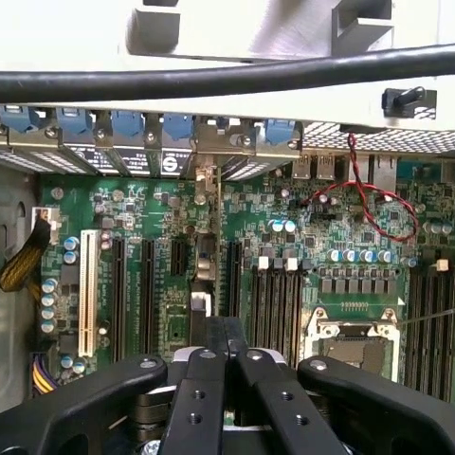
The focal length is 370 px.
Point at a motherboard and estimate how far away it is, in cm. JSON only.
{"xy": [149, 256], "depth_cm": 26.0}
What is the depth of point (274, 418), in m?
0.077
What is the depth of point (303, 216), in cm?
27.5
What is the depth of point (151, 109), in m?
0.114
